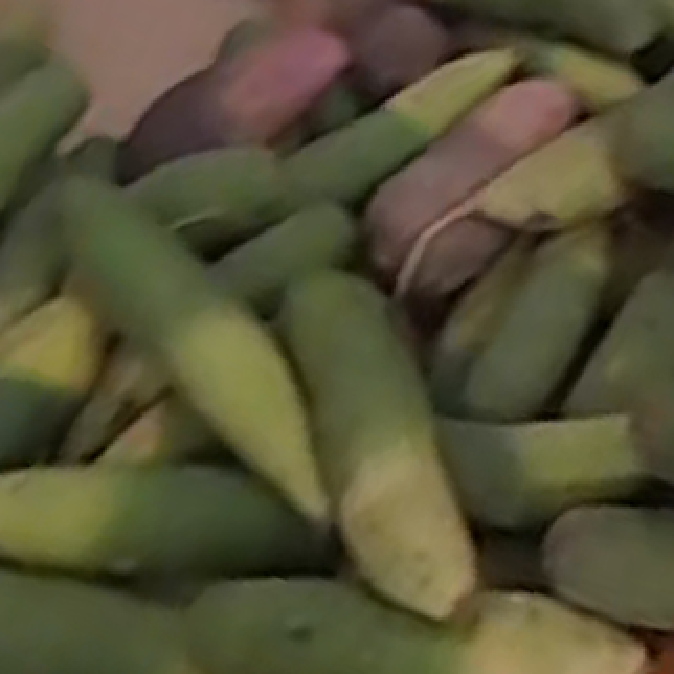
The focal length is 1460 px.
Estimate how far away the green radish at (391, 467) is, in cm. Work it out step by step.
Edge pixels: (327, 271), (433, 621)
Actual size ~ 18.8 cm
Size in pixels = sqrt((433 - 327)**2 + (621 - 271)**2) = 366 px
Depth = focal length * actual size / size in pixels = 1460 * 18.8 / 366 = 75.0 cm
